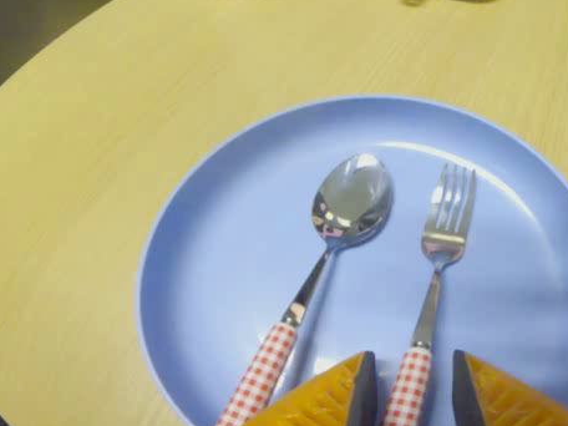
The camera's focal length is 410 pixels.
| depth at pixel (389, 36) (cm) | 30 |
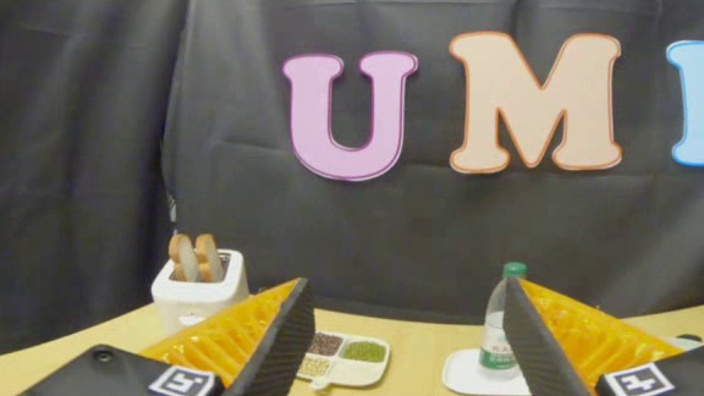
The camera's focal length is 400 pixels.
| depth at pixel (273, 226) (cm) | 88 |
